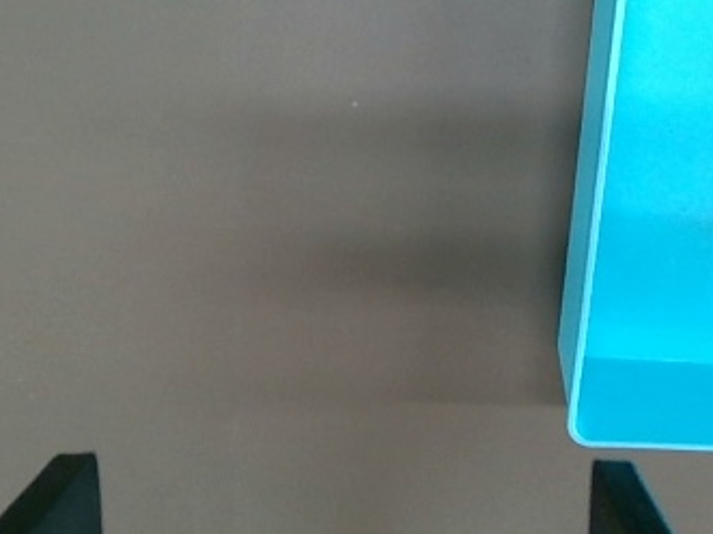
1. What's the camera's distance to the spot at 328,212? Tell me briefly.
In this image, the depth of the spot at 328,212 is roughly 22.6 inches.
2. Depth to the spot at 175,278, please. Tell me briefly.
The distance from the camera to the spot at 175,278 is 23.6 inches.
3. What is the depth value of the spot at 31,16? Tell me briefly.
Along the camera's viewing axis, the spot at 31,16 is 21.3 inches out.
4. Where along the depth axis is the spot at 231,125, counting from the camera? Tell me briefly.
From the lens, the spot at 231,125 is about 21.9 inches away.
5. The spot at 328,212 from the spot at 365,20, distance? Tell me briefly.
As the crow flies, the spot at 328,212 to the spot at 365,20 is 5.2 inches.
